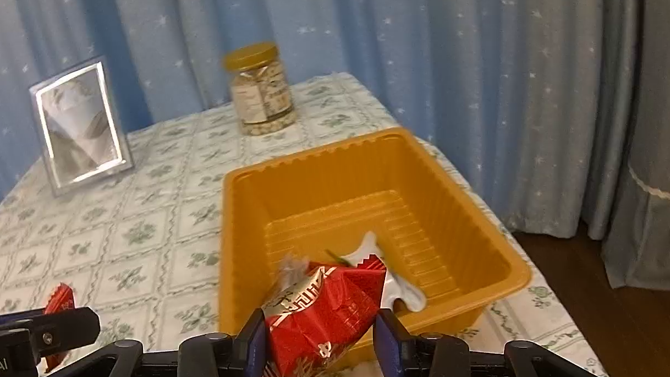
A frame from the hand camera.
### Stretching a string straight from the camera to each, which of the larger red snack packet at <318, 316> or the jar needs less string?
the larger red snack packet

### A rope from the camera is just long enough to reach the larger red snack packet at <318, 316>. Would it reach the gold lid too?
no

